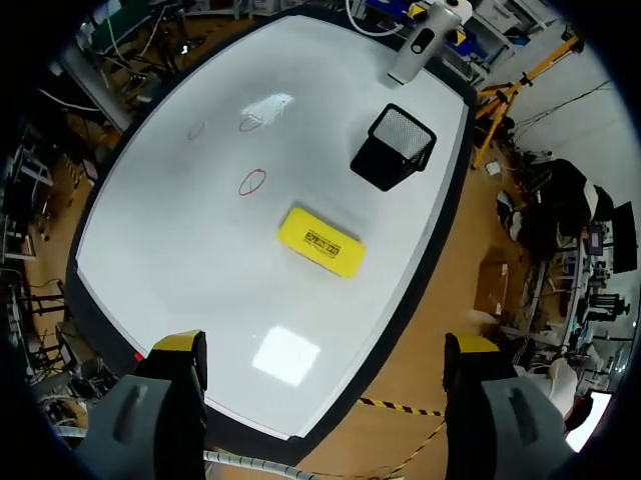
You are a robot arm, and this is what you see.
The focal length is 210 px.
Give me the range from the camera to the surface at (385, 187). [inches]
11.9 inches

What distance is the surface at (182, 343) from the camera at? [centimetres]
7.0 centimetres

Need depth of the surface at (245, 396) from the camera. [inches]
9.8 inches

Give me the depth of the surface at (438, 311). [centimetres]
117.9 centimetres

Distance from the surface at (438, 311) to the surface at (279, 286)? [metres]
1.257 metres

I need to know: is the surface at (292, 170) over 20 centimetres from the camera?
yes

